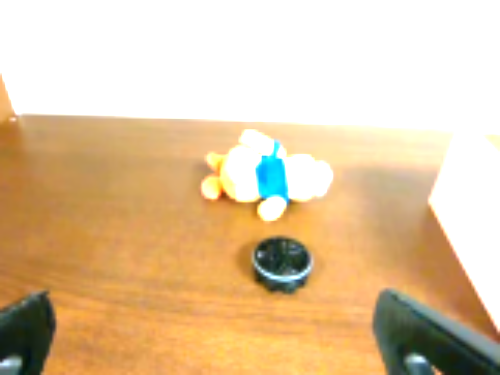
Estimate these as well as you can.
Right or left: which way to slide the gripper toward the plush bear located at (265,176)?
right
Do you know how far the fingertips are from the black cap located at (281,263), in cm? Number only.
21.6
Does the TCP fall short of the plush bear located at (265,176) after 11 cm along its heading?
yep
